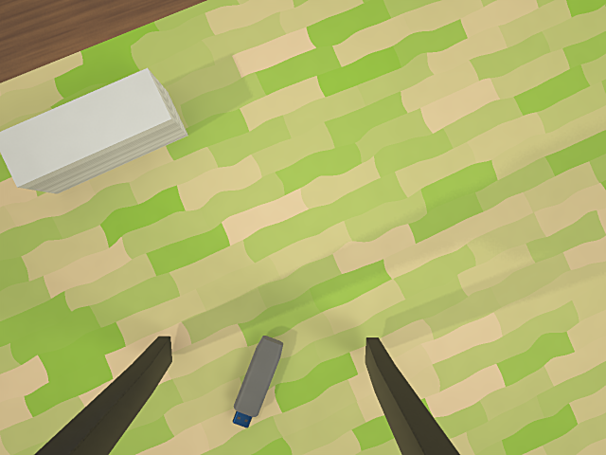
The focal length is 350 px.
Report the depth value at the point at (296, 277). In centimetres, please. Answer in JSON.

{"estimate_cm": 17.1}

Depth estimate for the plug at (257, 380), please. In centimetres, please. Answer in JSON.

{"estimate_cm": 16.2}

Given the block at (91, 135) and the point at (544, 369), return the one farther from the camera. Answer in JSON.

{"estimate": "point at (544, 369)"}

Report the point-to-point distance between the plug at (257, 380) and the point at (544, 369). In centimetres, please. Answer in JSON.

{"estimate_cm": 14.5}

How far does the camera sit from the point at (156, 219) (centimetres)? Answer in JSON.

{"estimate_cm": 16.8}

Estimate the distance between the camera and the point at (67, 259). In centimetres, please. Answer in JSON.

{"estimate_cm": 16.6}

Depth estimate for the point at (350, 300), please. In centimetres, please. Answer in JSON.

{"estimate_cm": 17.2}

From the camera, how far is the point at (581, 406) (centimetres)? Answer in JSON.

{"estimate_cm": 17.7}

